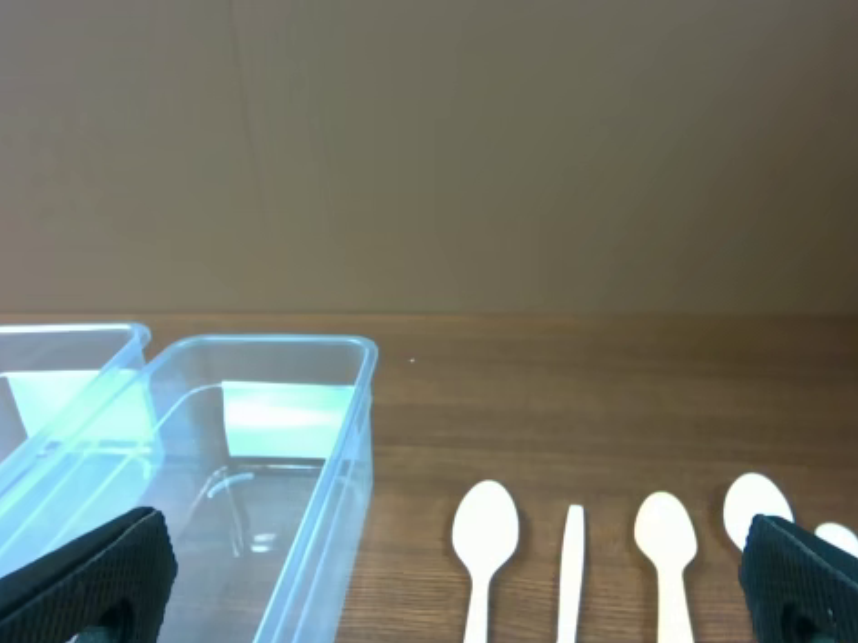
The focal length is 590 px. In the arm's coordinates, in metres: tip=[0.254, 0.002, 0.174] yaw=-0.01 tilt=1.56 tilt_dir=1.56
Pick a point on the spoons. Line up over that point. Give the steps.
Spoons: pixel (486, 529)
Spot straight below the gripper: below the picture
Offset right in the picture ≈ 0.013 m
Offset up in the picture ≈ 0.184 m
Picture right, in the arm's axes = (cos(yaw), sin(yaw)) = (cos(-0.01), sin(-0.01)) = (1.000, -0.010)
Picture up, in the arm's axes = (-sin(yaw), cos(yaw)) = (0.010, 1.000)
Move = offset right × picture right + offset up × picture up = 0.013 × (1.000, -0.010) + 0.184 × (0.010, 1.000) = (0.015, 0.184) m
Goal = tip + move = (0.254, 0.002) + (0.015, 0.184) = (0.269, 0.186) m
Length of the move = √(0.015² + 0.184²) = 0.185 m
Lined up to begin with (within 0.02 m)? 0.185 ≥ 0.02, so no
